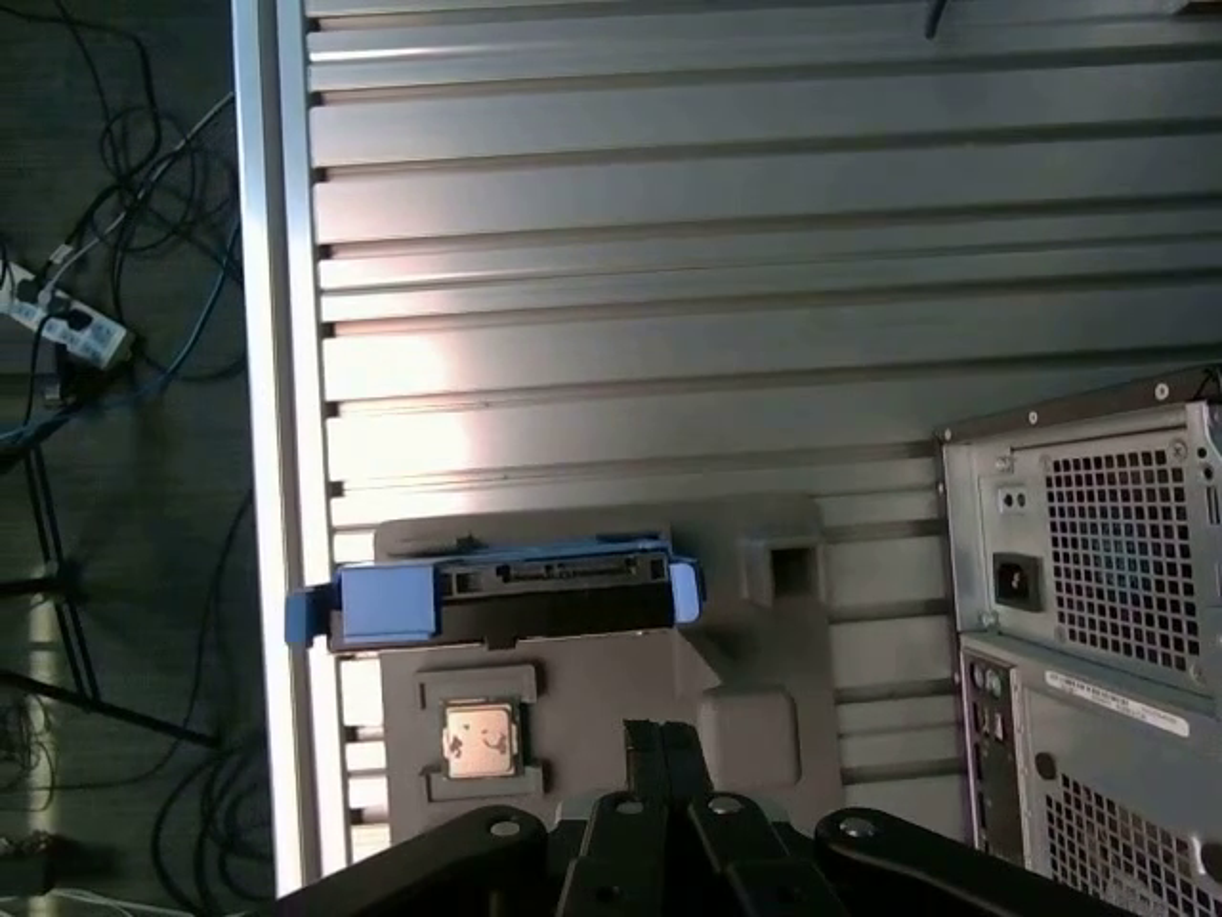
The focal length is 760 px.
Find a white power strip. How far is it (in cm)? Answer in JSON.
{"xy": [104, 342], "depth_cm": 117.4}
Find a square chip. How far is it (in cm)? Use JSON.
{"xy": [482, 730], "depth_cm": 34.8}
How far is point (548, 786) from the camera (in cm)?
36.0
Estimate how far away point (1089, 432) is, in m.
0.284
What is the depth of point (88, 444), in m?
1.186
